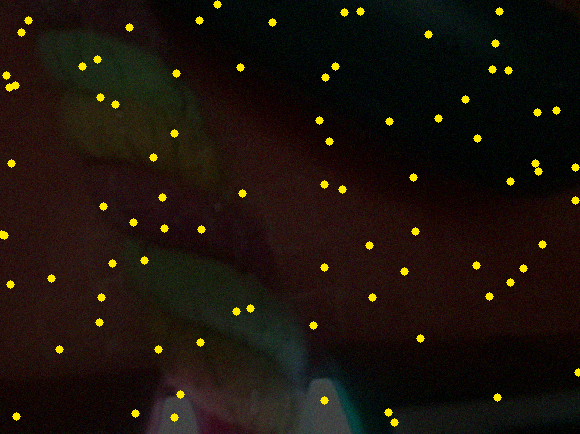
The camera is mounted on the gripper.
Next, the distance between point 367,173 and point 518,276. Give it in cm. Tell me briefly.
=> About 2.7 cm, straight-line.
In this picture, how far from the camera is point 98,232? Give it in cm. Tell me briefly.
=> 6.6 cm from the camera.
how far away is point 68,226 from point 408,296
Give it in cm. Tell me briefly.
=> Around 5.0 cm, point to point.
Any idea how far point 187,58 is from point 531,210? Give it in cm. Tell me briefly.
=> About 5.7 cm, straight-line.
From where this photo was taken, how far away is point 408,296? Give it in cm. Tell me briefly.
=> 7.0 cm from the camera.
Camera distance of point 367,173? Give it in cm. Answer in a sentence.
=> I'd estimate 7.1 cm.
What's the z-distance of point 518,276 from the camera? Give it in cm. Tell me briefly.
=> Roughly 7.2 cm.
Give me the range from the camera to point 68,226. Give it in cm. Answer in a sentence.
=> Its depth is about 6.6 cm.
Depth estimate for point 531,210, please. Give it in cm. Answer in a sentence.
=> Its depth is about 7.4 cm.
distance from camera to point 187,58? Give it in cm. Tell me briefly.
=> Depth: 7.1 cm.
